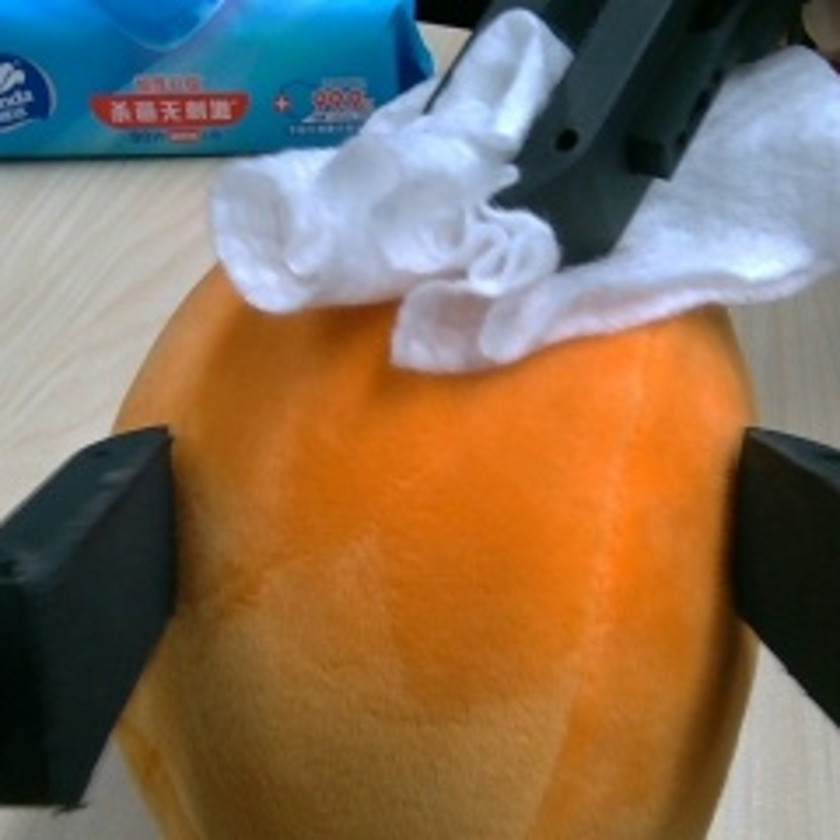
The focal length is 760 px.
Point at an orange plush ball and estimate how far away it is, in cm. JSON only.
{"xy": [449, 666], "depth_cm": 7.4}
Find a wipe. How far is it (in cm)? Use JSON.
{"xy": [362, 222], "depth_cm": 8.8}
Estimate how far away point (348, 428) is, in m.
0.082
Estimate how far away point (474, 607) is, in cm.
7.5
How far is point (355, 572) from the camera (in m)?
0.078
